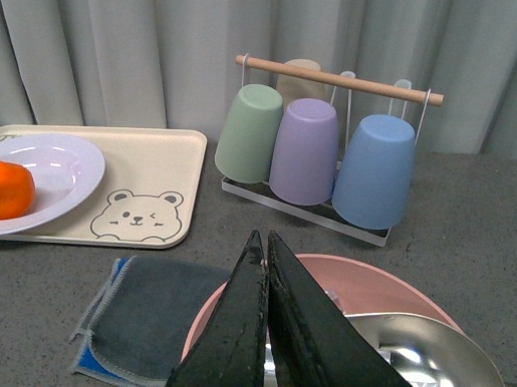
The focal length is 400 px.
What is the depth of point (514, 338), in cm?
37.8
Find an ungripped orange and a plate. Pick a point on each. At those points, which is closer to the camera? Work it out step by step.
Ungripped orange: at (2, 185), depth ≈ 47.5 cm
Plate: at (66, 165), depth ≈ 61.2 cm
Comparison: 47.5 < 61.2
Closer to the camera: ungripped orange
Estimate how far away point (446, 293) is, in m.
0.422
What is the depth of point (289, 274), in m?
0.082
